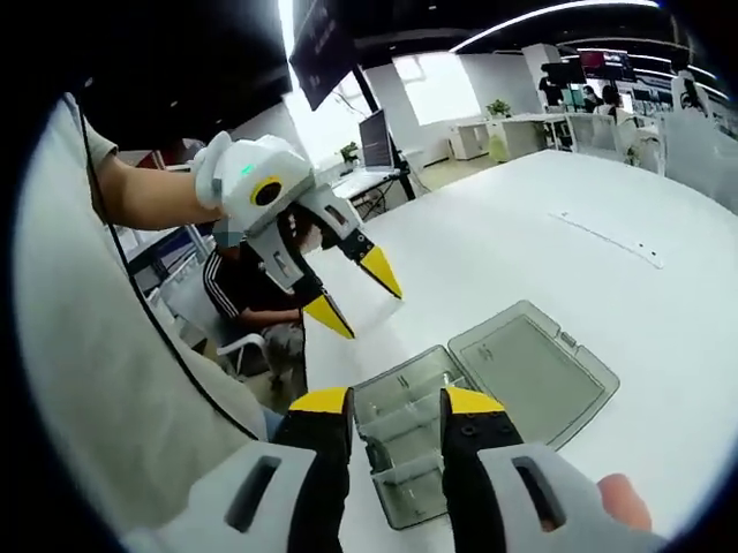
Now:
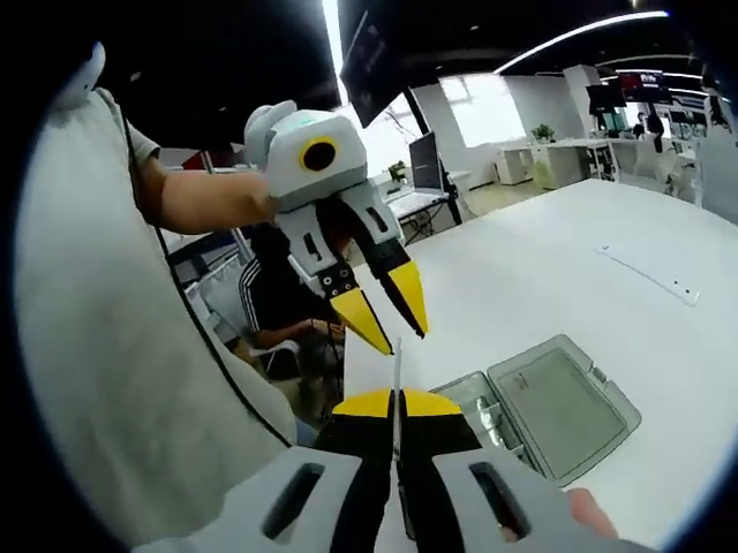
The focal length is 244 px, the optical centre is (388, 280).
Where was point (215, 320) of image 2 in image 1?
[179, 325]
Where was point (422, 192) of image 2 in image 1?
[373, 171]
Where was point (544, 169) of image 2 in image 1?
[500, 143]
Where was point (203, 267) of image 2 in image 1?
[163, 272]
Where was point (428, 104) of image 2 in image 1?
[379, 83]
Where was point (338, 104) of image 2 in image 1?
[287, 90]
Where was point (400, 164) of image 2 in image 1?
[352, 145]
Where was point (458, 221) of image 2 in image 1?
[411, 196]
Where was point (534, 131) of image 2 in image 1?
[489, 107]
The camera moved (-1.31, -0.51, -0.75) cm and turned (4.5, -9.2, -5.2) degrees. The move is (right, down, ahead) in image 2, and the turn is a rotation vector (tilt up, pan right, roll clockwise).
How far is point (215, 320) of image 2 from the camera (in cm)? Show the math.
In image 1: (179, 325)
Lens distortion: too large to triangulate
Depth ≈ 132.4 cm
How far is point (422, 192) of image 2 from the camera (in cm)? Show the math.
In image 1: (373, 171)
Lens distortion: too large to triangulate
Depth ≈ 103.0 cm
